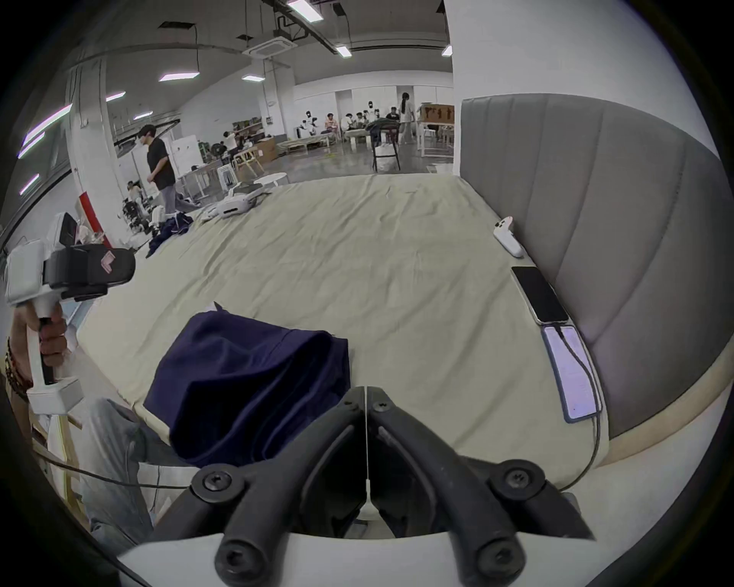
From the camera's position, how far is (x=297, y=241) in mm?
533

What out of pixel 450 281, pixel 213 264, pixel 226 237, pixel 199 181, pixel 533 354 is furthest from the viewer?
pixel 199 181

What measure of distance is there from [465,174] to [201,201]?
492.6 centimetres

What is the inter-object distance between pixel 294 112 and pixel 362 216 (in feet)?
25.490

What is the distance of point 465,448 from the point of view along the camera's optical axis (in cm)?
18.9

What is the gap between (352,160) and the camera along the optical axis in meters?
3.763

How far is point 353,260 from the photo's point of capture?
450mm

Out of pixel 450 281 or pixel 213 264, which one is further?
pixel 213 264

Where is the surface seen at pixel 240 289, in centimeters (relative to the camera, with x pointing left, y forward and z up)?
(27.7, 42.4, 1.1)

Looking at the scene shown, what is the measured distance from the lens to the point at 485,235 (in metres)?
0.482

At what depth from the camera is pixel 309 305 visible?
372mm

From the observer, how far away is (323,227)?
0.574 m

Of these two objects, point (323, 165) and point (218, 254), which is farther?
point (323, 165)

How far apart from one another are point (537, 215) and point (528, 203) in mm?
46

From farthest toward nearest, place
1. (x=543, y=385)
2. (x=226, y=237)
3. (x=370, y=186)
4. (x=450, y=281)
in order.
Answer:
(x=370, y=186) > (x=226, y=237) > (x=450, y=281) > (x=543, y=385)

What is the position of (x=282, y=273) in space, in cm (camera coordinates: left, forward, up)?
(18.3, 44.5, 4.5)

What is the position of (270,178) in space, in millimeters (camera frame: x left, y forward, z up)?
(721, 1378, 869)

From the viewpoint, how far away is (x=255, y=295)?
15.94 inches

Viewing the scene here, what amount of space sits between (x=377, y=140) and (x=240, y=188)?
2.500 m

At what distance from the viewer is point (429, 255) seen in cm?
44.0

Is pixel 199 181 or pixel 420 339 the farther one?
pixel 199 181

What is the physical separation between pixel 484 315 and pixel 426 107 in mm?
4269

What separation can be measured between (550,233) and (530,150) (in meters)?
0.199
